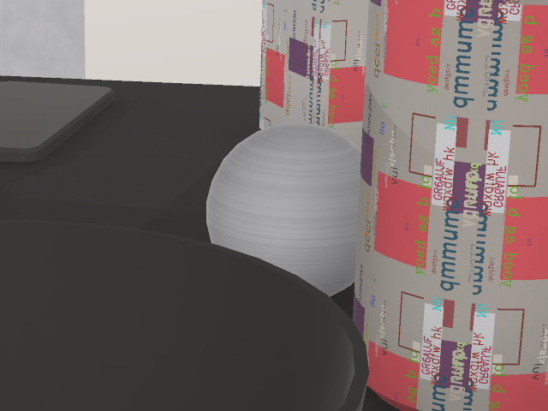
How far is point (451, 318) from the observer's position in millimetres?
377

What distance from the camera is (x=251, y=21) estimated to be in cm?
196.9

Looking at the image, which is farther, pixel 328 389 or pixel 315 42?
pixel 315 42

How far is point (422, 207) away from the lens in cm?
37.3

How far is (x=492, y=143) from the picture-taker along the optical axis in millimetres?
359

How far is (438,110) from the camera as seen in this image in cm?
36.2

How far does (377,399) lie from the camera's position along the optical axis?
1.342ft

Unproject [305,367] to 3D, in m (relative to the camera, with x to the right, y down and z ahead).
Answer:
(0.008, 0.039, 0.315)

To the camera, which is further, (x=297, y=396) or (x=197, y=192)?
(x=197, y=192)

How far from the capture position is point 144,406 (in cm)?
34.8

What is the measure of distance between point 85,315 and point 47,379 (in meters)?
0.020

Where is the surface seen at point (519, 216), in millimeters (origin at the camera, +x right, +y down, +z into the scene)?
(69, 3, 364)

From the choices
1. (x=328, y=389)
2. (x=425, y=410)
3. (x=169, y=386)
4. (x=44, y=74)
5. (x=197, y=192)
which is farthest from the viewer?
(x=44, y=74)

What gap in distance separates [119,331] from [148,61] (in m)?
1.666

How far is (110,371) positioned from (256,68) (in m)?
1.653

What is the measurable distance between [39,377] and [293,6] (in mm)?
371

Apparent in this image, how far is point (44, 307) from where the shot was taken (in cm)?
36.2
